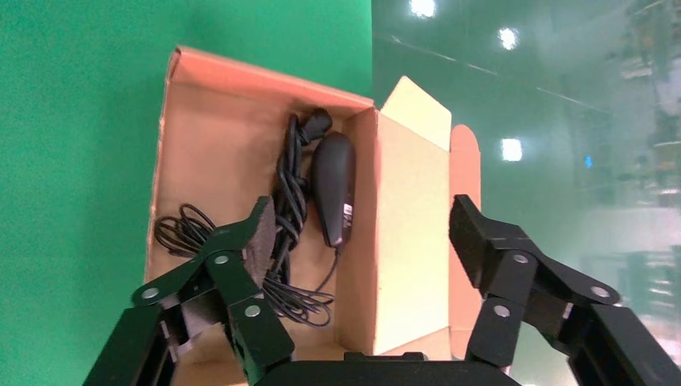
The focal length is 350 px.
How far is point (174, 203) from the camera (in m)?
0.269
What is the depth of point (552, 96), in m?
0.665
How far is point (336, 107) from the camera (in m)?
0.327
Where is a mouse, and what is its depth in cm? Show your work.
Position in the image: (334, 189)
Edge pixels: (329, 246), (334, 133)
Size in the image = sqrt((334 - 329)^2 + (246 - 133)^2) = 113 px
True size: about 10.3 cm
Distance from the camera = focal length * true size / size in the image = 350 * 10.3 / 113 = 31.9 cm
